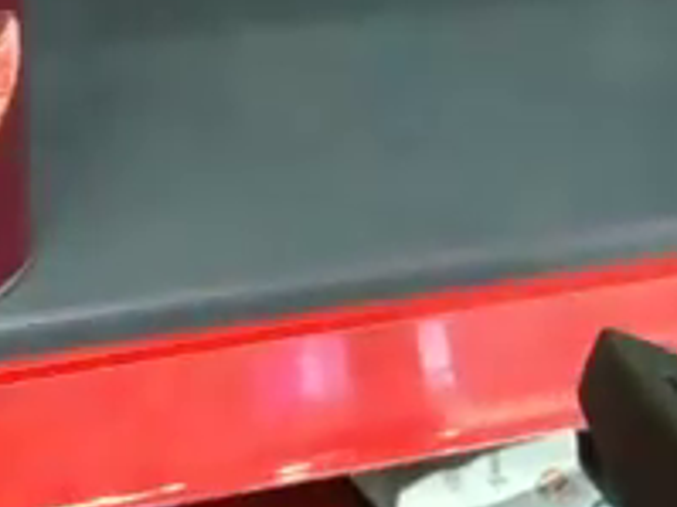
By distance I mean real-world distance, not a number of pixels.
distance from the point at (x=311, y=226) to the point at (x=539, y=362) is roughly 6 cm
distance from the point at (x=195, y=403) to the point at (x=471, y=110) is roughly 14 cm
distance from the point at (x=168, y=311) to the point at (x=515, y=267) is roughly 9 cm
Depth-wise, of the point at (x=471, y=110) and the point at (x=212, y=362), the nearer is the point at (x=212, y=362).
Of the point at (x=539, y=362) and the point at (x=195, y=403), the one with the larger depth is the point at (x=539, y=362).
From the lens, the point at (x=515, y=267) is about 28 cm away.
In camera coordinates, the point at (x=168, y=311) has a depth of 25 cm.
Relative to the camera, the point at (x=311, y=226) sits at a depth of 29 cm.
